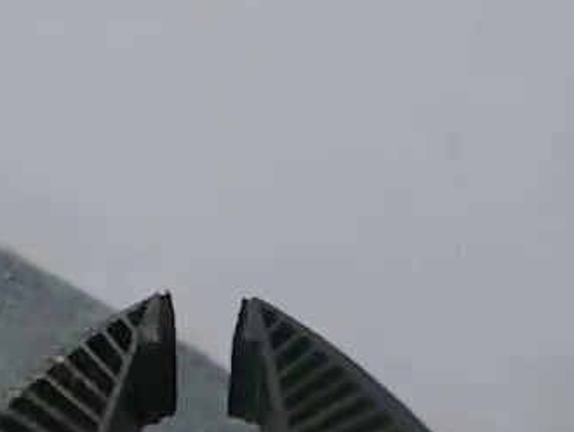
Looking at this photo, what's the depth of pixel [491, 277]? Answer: 406 mm or so.
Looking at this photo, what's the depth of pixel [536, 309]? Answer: 401 mm or so.
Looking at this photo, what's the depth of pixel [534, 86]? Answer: 357 mm or so.
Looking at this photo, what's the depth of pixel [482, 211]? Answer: 393 mm or so.
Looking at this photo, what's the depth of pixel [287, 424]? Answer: 99 mm or so.
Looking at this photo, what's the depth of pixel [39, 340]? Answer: 506 mm or so.
